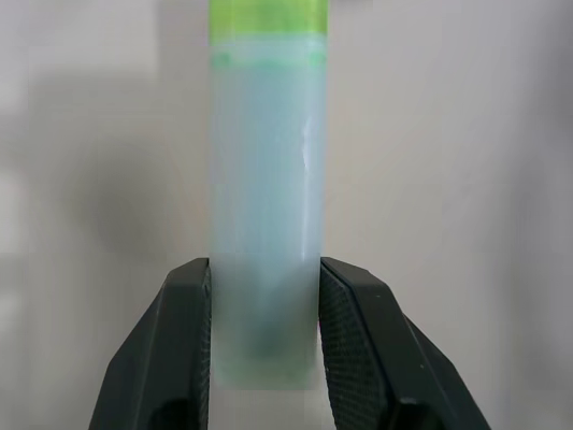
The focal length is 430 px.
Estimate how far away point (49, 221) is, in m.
0.139
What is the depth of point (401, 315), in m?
0.070
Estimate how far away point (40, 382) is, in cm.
13.0
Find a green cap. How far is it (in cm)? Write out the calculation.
Position in the image: (246, 4)
Edges: (210, 9), (327, 9)
Apparent size = 327 - 210 = 117 px
Real size: about 2.4 cm
Distance from the camera = focal length * real size / apparent size = 430 * 2.4 / 117 = 8.8 cm
